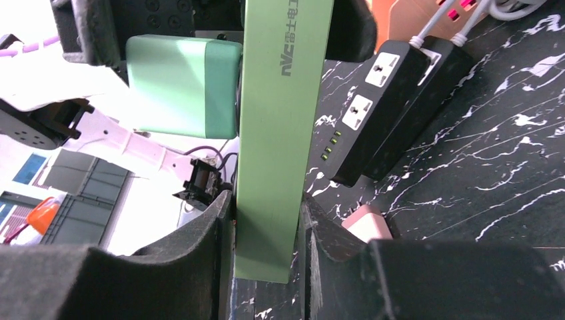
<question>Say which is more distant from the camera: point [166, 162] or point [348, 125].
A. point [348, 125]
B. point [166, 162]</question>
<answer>B. point [166, 162]</answer>
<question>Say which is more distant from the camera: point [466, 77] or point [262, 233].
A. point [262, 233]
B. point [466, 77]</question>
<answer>B. point [466, 77]</answer>
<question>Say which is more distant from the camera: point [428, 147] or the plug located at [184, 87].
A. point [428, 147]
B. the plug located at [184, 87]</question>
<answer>A. point [428, 147]</answer>
